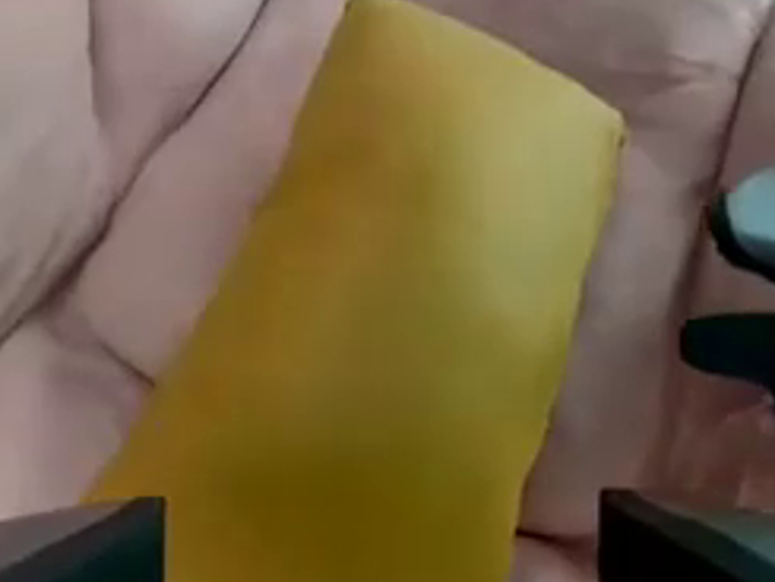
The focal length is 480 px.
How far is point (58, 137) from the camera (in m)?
0.186
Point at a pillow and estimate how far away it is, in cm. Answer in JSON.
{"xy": [336, 441], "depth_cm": 14.5}
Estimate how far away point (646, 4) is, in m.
0.294
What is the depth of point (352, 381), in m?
0.151
